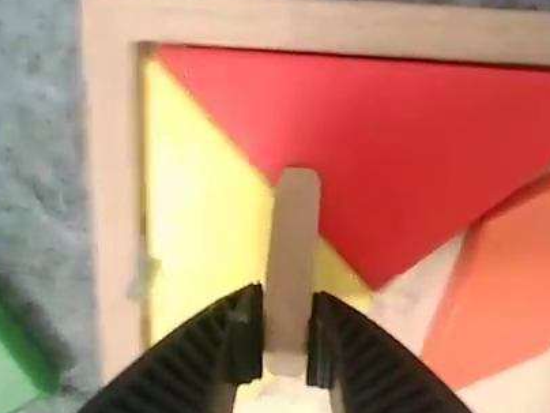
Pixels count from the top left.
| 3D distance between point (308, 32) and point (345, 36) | 0.7 cm |
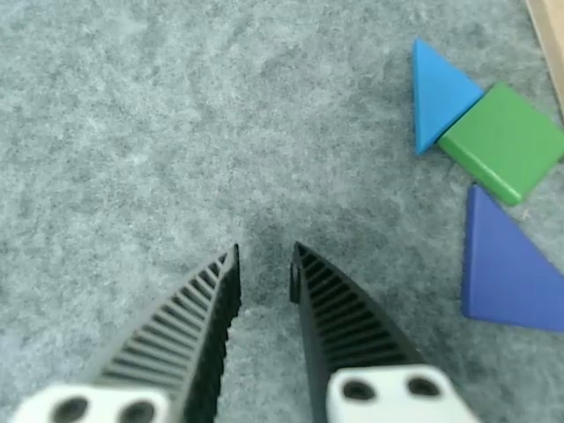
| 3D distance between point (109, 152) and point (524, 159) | 16.0 cm |
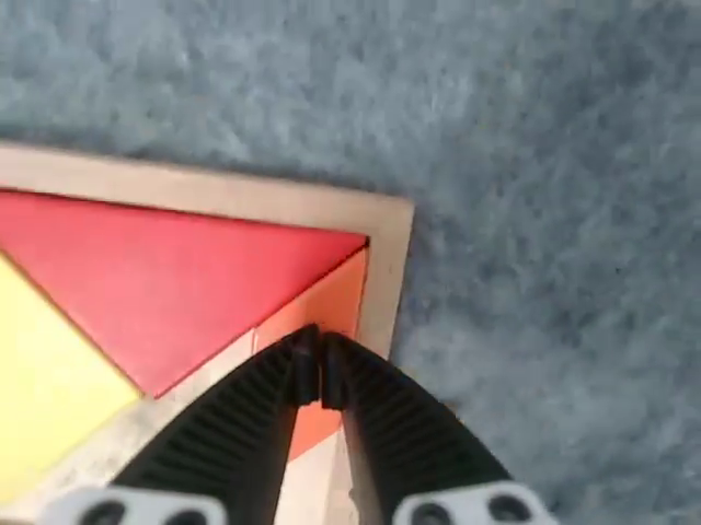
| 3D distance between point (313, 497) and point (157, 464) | 6.4 cm |
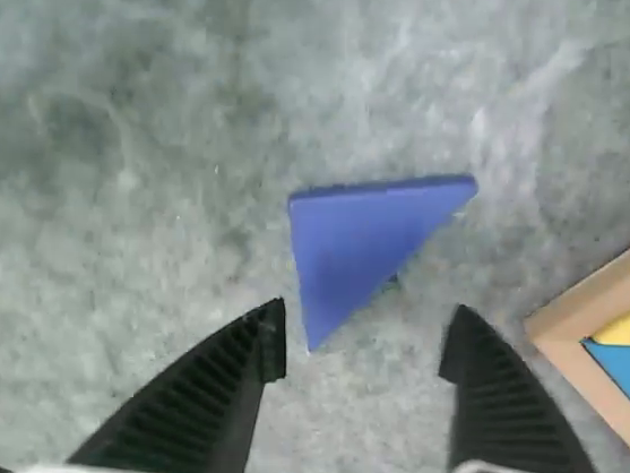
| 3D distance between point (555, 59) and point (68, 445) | 18.4 cm |
